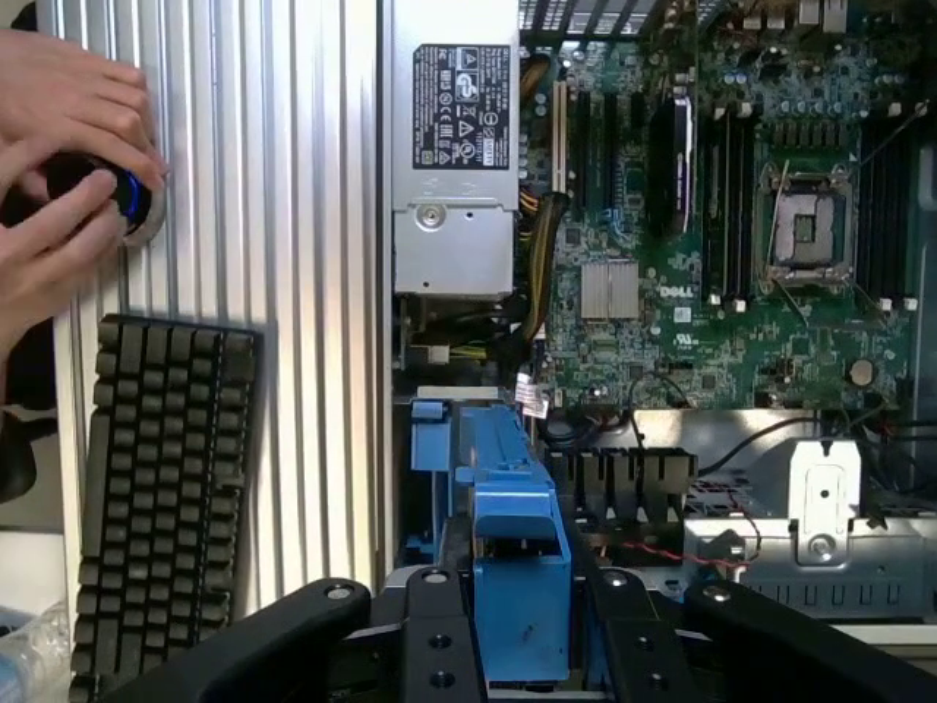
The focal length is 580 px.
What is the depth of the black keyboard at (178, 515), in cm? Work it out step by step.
Real size ≈ 11.9 cm
Edge pixels: (85, 507), (237, 521)
Size in pixels = √((237 − 85)² + (521 − 507)²) = 153 px
Distance from the camera = focal length × real size ÷ size in pixels = 580 × 11.9 ÷ 153 = 45.1 cm
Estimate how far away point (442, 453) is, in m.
0.321
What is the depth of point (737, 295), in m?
0.439
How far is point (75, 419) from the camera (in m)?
0.474
